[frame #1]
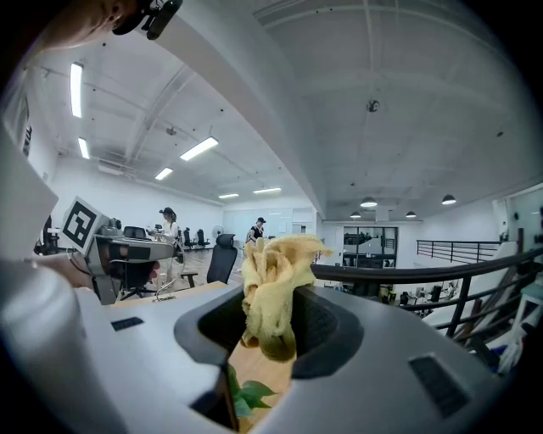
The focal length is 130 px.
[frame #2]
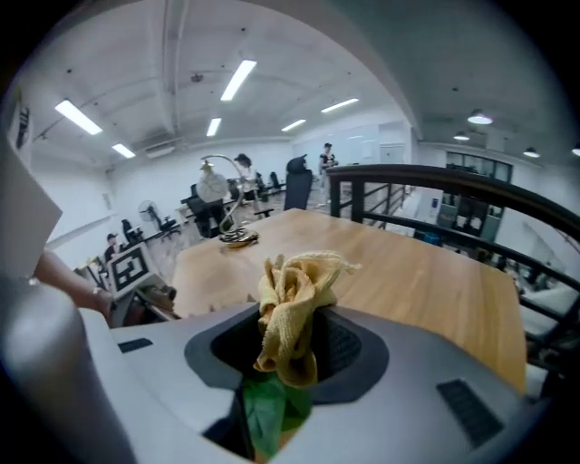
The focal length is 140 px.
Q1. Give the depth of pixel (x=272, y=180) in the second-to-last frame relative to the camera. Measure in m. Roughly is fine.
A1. Roughly 5.3 m.

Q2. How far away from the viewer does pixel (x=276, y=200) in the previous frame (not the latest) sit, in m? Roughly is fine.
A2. Roughly 5.7 m.

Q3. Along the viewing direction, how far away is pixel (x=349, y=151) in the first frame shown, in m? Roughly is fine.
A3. Roughly 2.8 m.

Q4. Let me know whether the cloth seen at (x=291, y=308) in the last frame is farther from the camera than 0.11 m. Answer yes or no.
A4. No.

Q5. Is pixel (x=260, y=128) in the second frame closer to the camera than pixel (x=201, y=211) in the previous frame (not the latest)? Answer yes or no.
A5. Yes.

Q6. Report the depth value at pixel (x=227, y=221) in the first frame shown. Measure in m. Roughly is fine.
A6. Roughly 6.1 m.

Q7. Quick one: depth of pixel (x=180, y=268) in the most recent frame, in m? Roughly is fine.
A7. Roughly 0.5 m.

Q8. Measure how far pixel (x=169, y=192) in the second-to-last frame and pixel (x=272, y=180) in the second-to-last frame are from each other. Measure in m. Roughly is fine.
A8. Roughly 4.4 m.

